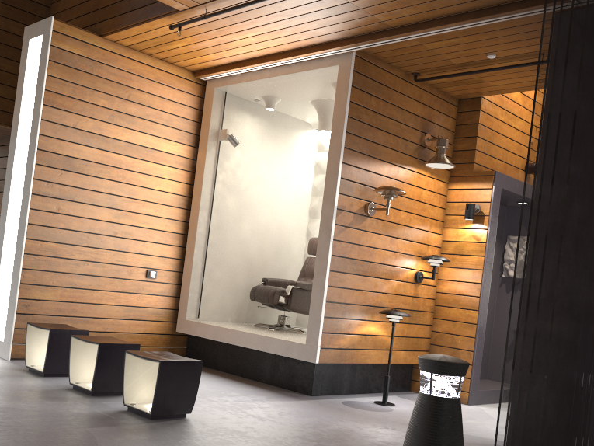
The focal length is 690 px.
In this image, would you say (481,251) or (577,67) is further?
(481,251)

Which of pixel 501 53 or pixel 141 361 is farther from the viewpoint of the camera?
pixel 501 53

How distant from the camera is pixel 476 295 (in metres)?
6.77

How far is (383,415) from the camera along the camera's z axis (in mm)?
5521

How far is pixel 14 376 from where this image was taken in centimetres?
523

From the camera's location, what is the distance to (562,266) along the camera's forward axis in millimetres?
3472

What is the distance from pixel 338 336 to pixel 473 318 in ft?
5.15

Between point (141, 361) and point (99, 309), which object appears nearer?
point (141, 361)

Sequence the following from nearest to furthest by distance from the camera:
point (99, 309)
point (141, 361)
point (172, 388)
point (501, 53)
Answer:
point (172, 388) → point (141, 361) → point (501, 53) → point (99, 309)

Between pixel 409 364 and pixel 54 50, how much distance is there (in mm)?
4579

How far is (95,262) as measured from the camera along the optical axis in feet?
21.6

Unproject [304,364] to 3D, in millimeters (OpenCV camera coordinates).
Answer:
(70, 1272, 6139)

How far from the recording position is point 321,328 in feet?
19.1

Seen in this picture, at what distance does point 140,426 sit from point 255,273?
12.5 feet

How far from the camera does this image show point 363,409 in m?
5.66

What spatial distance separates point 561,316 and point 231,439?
2.00m

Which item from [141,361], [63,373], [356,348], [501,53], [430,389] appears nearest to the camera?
[430,389]

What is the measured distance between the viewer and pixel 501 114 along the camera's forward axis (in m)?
7.39

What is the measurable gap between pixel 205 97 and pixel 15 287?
2.80 m

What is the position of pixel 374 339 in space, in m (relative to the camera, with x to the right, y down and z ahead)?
(0.72, 1.09, 6.37)

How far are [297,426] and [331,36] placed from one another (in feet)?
10.5

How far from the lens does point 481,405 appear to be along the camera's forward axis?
672 cm

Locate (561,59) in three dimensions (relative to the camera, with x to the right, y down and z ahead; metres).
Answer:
(1.38, -0.85, 3.68)
